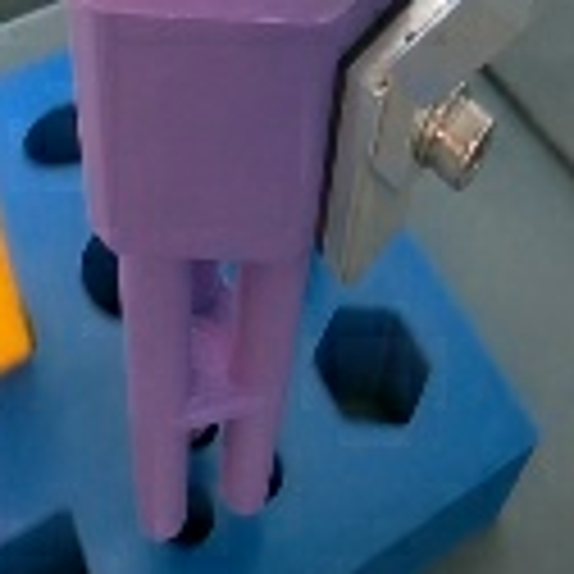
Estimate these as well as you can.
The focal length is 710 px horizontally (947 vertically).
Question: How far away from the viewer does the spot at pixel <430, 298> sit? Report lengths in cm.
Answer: 28.5cm

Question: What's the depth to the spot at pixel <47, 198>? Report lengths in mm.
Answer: 295mm

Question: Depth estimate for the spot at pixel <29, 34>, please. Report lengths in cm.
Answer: 41.5cm

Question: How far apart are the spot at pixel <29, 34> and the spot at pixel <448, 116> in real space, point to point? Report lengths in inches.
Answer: 14.5in

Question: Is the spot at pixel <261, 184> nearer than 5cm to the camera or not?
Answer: no

